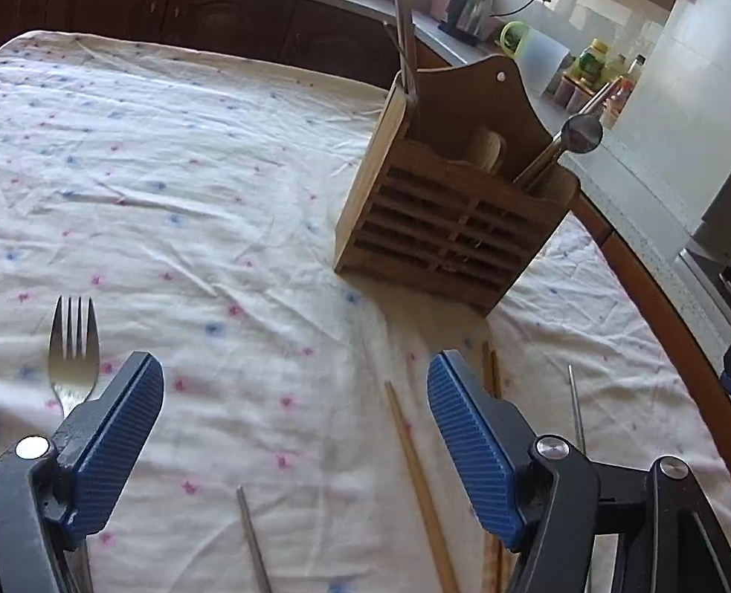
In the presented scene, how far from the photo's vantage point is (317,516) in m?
0.211

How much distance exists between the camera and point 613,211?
25.19 inches

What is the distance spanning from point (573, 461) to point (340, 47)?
1.359 metres

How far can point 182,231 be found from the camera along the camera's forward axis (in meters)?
0.303

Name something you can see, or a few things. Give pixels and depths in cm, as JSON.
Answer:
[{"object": "cloth-covered worktop", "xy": [165, 166], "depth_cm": 34.5}, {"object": "fork", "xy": [73, 354], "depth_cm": 20.5}]

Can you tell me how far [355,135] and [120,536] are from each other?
490 mm

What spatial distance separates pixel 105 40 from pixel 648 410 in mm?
744

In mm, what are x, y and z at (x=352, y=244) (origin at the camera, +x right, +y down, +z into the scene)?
(-10, -37, 329)

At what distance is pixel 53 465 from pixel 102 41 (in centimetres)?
56.7

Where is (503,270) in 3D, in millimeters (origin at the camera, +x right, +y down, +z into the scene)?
(110, -19, 353)

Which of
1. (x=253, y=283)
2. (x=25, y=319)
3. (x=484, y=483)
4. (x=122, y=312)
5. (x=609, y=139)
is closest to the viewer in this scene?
(x=484, y=483)

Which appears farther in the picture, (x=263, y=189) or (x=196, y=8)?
(x=196, y=8)

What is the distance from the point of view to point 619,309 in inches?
19.75

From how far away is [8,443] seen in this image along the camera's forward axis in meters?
0.158

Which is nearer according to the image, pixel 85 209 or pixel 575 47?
pixel 85 209

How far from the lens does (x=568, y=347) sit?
40.4 cm

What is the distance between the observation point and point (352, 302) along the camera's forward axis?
329 millimetres

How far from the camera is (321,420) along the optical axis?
25.1cm
